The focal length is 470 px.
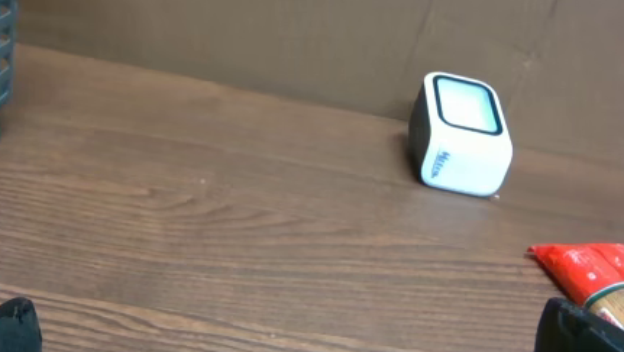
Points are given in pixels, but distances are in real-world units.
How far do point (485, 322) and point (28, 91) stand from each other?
1.564 feet

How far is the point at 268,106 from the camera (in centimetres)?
57.4

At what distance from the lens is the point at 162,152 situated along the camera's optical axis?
0.435 meters

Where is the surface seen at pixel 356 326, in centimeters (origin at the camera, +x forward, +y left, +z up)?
(31.8, -2.9, -9.9)

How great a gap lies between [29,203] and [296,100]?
355mm

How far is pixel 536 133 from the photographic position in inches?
26.05

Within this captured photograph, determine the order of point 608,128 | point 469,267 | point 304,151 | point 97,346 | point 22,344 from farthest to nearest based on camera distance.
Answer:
point 608,128 → point 304,151 → point 469,267 → point 97,346 → point 22,344

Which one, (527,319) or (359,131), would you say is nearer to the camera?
(527,319)

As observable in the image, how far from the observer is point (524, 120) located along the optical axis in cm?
65.0

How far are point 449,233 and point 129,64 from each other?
449 mm

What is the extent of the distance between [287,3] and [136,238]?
13.96 inches

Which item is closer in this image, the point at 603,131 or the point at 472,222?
the point at 472,222

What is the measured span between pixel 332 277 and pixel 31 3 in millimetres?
513

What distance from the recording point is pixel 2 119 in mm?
415

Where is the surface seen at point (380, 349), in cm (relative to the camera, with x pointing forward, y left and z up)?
(30.7, -4.3, -11.0)

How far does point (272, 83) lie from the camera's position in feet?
2.024

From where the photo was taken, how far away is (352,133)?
1.856 ft

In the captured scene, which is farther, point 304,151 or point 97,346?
point 304,151

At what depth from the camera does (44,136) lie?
0.407m

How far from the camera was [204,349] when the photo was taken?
273 millimetres

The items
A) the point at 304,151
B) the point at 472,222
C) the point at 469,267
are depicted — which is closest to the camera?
the point at 469,267

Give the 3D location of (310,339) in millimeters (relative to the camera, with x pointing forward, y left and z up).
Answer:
(299, 2, -102)

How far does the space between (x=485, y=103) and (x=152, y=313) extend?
407 mm
